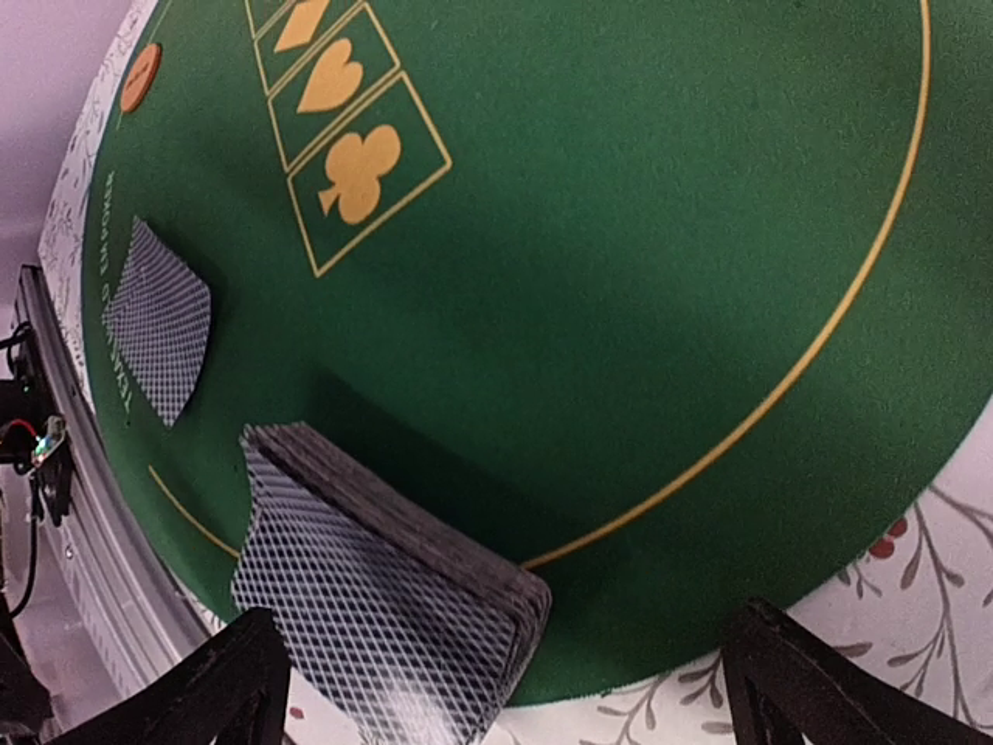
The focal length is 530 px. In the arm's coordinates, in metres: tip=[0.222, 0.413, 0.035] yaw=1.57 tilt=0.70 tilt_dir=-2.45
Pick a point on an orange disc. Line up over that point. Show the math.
Orange disc: at (141, 75)
Spot straight below the gripper: (509, 637)
Offset right in the picture ≈ -0.260 m
Offset up in the picture ≈ 0.256 m
Picture right, in the arm's axes = (cos(yaw), sin(yaw)) = (cos(1.57), sin(1.57)) = (0.001, 1.000)
Picture up, in the arm's axes = (-sin(yaw), cos(yaw)) = (-1.000, 0.001)
Move = offset right × picture right + offset up × picture up = -0.260 × (0.001, 1.000) + 0.256 × (-1.000, 0.001) = (-0.256, -0.260) m
Target = tip + move = (0.222, 0.413) + (-0.256, -0.260) = (-0.034, 0.153) m
Distance to move = √((-0.256)² + (-0.260)²) = 0.365 m
Lined up before the move (within 0.02 m)? 0.365 ≥ 0.02, so no
